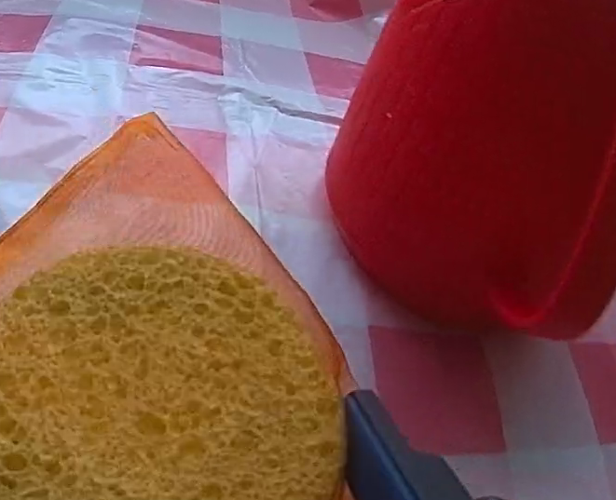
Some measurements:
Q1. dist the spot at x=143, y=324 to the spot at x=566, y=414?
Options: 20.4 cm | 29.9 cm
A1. 20.4 cm

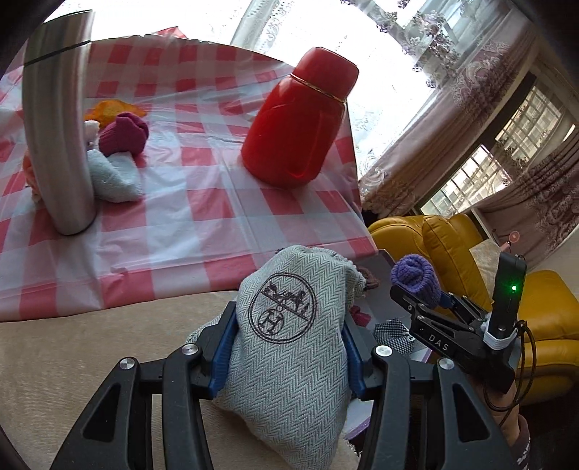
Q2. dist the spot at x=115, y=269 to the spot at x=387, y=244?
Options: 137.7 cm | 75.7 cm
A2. 75.7 cm

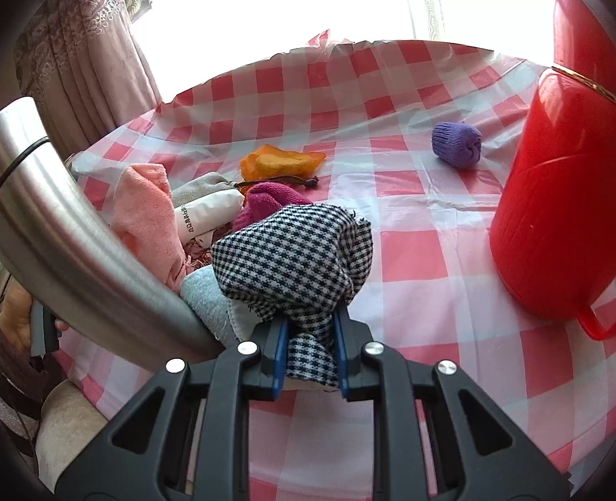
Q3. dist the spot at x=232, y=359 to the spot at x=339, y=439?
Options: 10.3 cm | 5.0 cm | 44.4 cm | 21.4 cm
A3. 10.3 cm

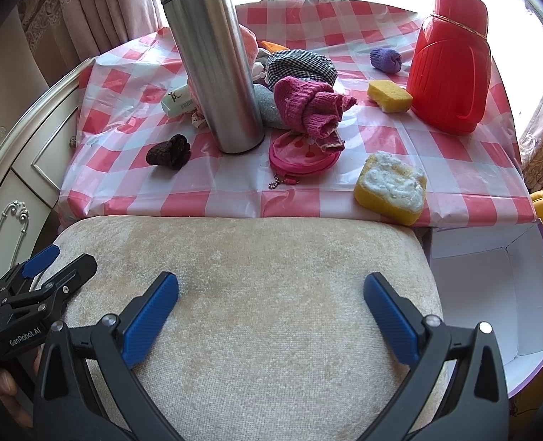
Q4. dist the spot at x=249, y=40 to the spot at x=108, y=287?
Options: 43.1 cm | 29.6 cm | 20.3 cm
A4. 29.6 cm

